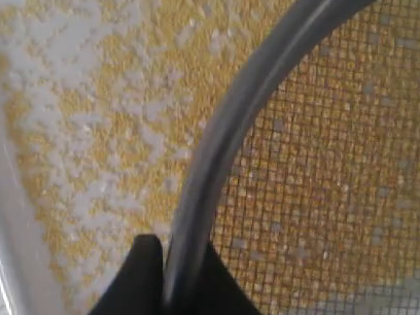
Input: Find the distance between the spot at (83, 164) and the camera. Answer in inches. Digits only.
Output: 8.3
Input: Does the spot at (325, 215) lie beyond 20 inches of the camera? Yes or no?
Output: no
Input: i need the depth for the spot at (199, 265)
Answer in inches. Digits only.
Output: 3.9
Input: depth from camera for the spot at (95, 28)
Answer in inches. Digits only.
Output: 8.2
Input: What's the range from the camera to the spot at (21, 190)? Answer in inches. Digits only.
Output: 8.0
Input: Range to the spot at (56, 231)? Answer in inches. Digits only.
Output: 8.3
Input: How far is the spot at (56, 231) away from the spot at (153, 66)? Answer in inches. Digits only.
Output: 3.2
